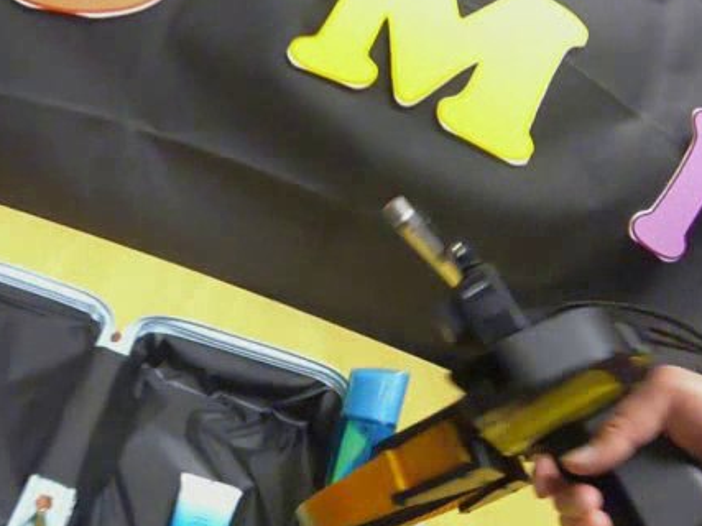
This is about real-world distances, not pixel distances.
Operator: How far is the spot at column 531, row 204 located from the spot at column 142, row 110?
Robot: 52.9 cm
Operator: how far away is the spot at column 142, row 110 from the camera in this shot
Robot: 60.1 cm
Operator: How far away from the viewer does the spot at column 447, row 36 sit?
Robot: 61.0 cm
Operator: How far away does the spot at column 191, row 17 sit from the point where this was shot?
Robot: 56.6 cm
